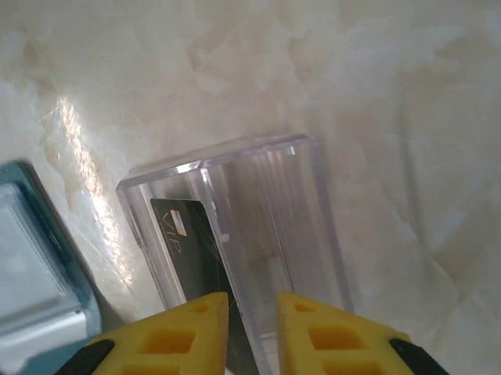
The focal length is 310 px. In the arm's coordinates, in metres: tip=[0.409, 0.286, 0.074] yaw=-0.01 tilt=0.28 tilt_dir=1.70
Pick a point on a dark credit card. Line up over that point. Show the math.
Dark credit card: at (187, 238)
Spot straight below the gripper: (256, 239)
Gap right in the image ≈ -0.027 m
Gap up in the image ≈ 0.011 m
Image right, in the arm's axes = (cos(yaw), sin(yaw)) = (cos(-0.01), sin(-0.01)) = (1.000, -0.010)
Image up, in the arm's axes = (-sin(yaw), cos(yaw)) = (0.010, 1.000)
Move = gap right × image right + gap up × image up = -0.027 × (1.000, -0.010) + 0.011 × (0.010, 1.000) = (-0.027, 0.011) m
Goal = tip + move = (0.409, 0.286) + (-0.027, 0.011) = (0.382, 0.297) m
Distance to move = √((-0.027)² + 0.011²) = 0.029 m
Lined up before moving (within 0.02 m)? 0.029 ≥ 0.02, so no
